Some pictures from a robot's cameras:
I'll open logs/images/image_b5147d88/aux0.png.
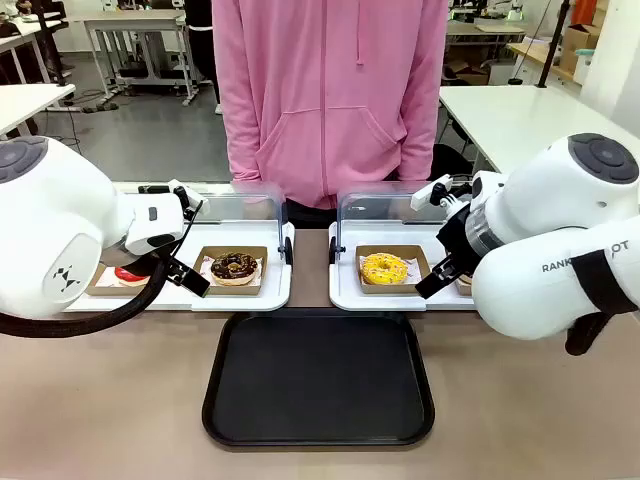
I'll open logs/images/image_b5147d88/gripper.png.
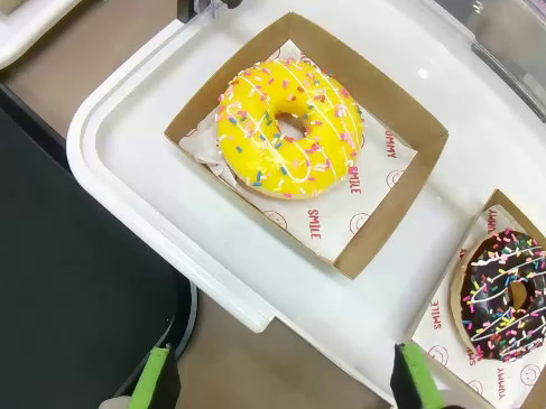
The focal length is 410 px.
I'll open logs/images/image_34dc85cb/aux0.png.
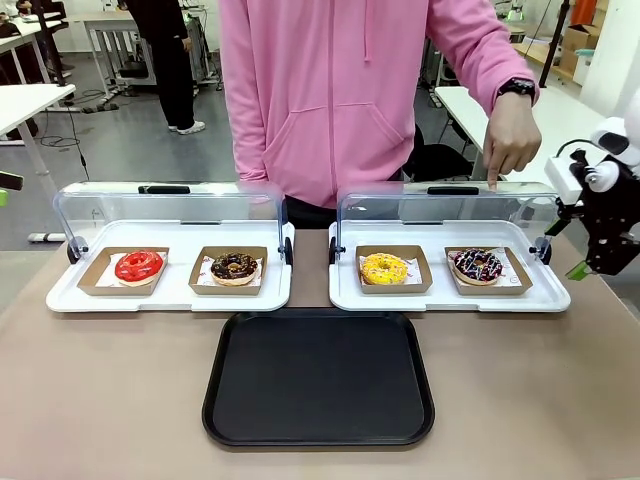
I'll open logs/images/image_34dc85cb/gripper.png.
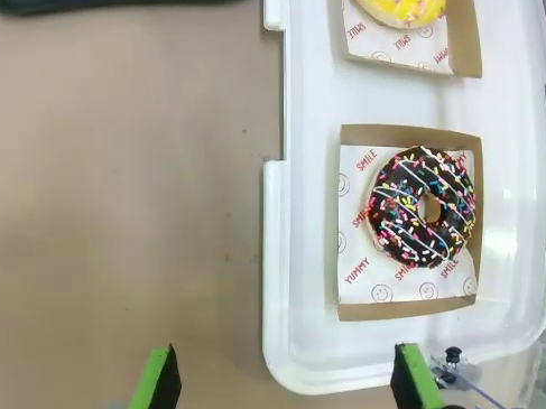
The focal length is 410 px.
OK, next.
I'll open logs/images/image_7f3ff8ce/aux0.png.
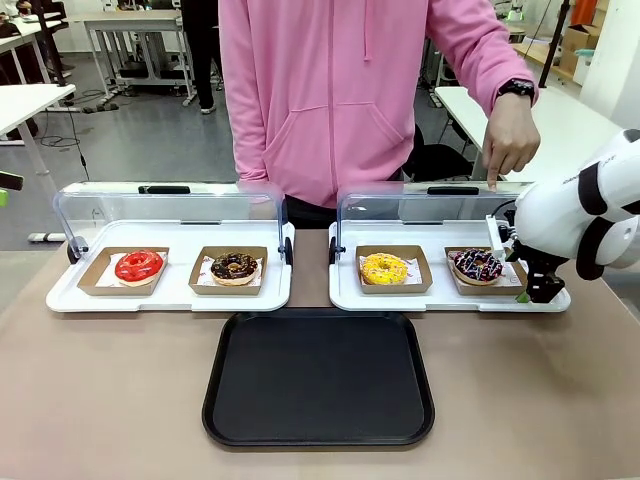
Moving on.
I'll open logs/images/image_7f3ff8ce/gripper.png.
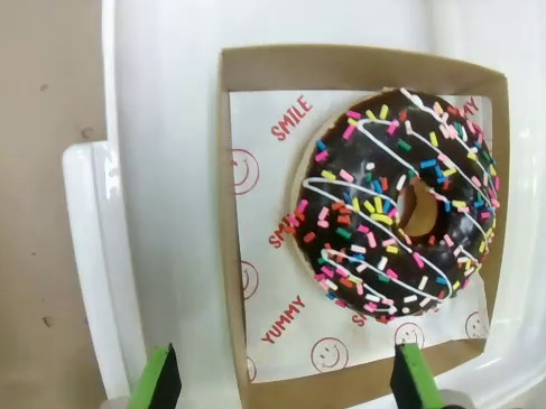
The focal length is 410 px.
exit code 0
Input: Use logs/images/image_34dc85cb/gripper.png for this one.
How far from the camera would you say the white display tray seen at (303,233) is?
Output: 0.278 m
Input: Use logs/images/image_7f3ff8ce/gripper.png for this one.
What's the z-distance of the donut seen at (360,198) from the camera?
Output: 0.142 m
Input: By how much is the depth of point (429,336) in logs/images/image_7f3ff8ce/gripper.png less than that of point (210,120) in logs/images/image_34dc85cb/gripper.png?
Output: 0.091 m
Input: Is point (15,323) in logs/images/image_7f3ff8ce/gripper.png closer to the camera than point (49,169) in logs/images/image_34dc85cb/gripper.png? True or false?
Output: true
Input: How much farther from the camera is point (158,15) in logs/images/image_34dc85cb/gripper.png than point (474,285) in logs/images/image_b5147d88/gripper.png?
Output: 0.056 m
